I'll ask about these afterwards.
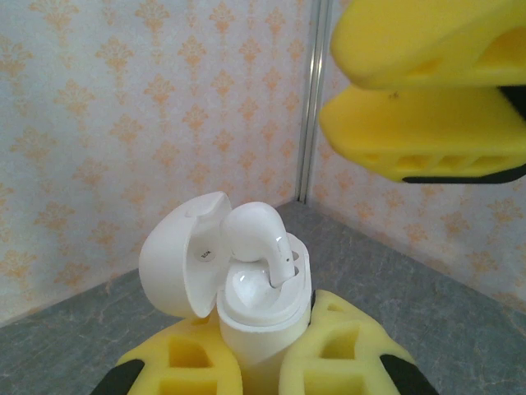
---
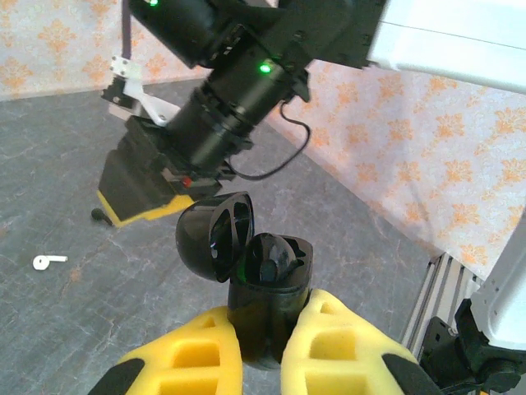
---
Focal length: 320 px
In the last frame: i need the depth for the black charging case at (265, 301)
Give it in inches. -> approximately 2.9 in
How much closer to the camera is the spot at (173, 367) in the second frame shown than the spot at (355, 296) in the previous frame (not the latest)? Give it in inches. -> 21.9 in
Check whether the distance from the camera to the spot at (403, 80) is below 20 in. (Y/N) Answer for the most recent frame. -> N
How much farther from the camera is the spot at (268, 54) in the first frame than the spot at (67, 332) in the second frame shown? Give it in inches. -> 15.5 in
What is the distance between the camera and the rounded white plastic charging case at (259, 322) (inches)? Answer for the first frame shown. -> approximately 2.5 in
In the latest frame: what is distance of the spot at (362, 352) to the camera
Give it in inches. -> approximately 2.4 in
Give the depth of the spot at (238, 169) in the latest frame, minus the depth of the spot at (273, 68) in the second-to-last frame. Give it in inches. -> -4.4 in
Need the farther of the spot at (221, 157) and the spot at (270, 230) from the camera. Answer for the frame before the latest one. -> the spot at (221, 157)
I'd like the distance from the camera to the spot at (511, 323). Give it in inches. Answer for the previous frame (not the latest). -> approximately 22.8 in
